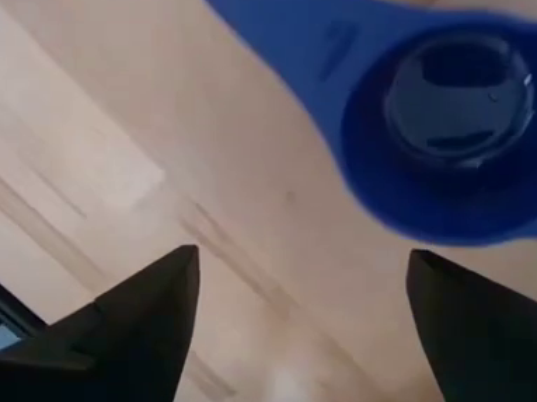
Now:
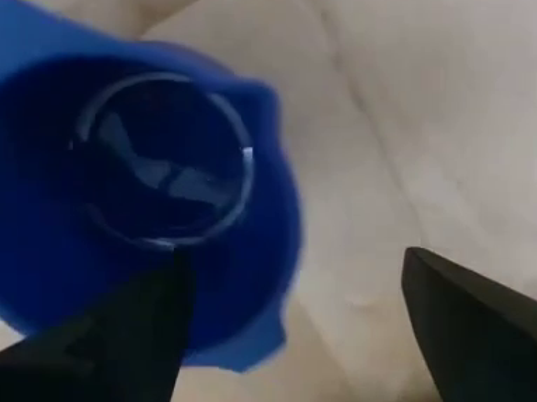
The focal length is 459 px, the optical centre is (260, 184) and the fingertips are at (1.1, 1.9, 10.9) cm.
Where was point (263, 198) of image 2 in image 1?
out of view
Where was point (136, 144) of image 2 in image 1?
[437, 87]
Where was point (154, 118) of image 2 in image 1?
[451, 65]
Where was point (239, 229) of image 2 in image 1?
[528, 138]
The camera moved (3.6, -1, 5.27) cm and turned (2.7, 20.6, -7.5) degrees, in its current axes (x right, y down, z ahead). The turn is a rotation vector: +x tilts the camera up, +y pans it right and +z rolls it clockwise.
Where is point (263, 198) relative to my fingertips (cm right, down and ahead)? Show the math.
In image 1: out of view, so can't triangulate
Depth by eye ≈ 11.1 cm
Right of the camera = (x − centre x) × depth / focal length = (263 − 260) × 11.1 / 459 = 0.1 cm
Down from the camera = (y − centre y) × depth / focal length = (198 − 184) × 11.1 / 459 = 0.3 cm
Offset = (right, down, depth) − fingertips = (0.1, 0.3, 11.1) − (1.1, 1.9, 10.9) = (-1.0, -1.6, 0.2) cm
Between the fingers? maybe
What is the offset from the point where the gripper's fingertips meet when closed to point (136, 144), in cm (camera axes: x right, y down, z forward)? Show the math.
In image 1: (437, 87)
Lens distortion: small
With the camera's turn undone = (437, 87) rotated by (-2.7, -20.6, 7.5) degrees = (272, 127)
Disparity in x = 272 − 136 = 136 px
Pixels from centre = 272 − 260 = 12 px
Depth = (focal length × move right − pixels from centre × move ahead) / disparity = (459 × 3.6 − 12 × 5.27) / 136 = (1652.4 − 63.24) / 136 = 1589.16 / 136 = 11.7 cm
Right of the camera = (x − centre x) × depth / focal length = (136 − 260) × 11.7 / 459 = -3.2 cm
Down from the camera = (y − centre y) × depth / focal length = (144 − 184) × 11.7 / 459 = -1.0 cm
Offset = (right, down, depth) − fingertips = (-3.2, -1.0, 11.7) − (1.1, 1.9, 10.9) = (-4.3, -2.9, 0.8) cm
Between the fingers? no
